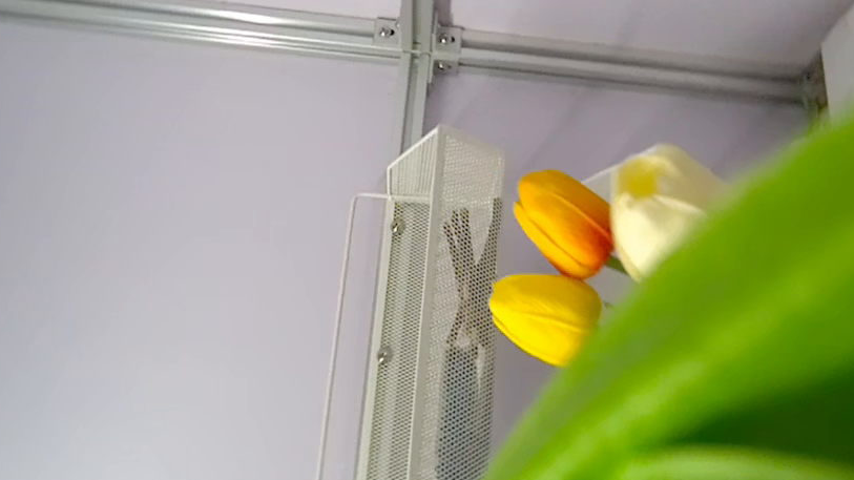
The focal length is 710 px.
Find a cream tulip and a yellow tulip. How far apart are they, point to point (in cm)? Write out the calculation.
Cream tulip: pixel (668, 187), depth ~ 18.7 cm
Yellow tulip: pixel (549, 310), depth ~ 27.2 cm
Gap in the image plane ~ 4.1 cm
Depth gap = 27.2 - 18.7 = 8.5 cm
Total distance = sqrt(gap in the image plane**2 + depth gap**2) = sqrt(4.1**2 + 8.5**2) = 9.4 cm
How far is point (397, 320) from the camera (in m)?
0.636
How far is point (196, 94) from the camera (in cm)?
72.1
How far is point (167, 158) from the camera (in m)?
0.697
